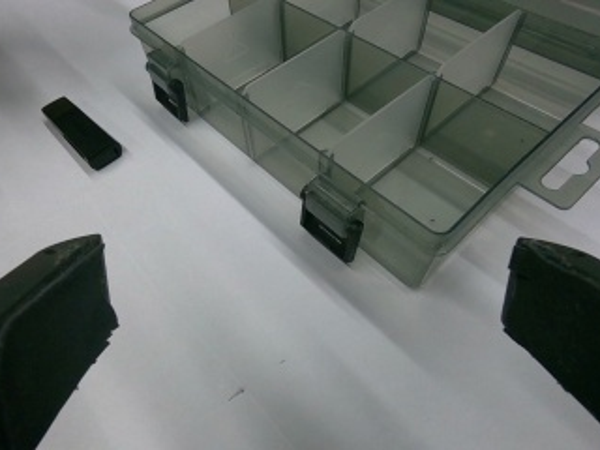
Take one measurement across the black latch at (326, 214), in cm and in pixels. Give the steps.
True size: about 2.5 cm
Edges: (303, 200), (360, 235)
Size in the image = sqrt((360 - 303)^2 + (235 - 200)^2) = 67 px
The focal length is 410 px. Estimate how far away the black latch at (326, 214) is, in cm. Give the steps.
Depth = focal length * true size / size in the image = 410 * 2.5 / 67 = 15.3 cm
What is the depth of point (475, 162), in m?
0.175
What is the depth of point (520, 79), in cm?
20.8
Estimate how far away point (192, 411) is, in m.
0.138
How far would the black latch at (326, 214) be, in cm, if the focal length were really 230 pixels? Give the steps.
Depth = focal length * true size / size in the image = 230 * 2.5 / 67 = 8.6 cm
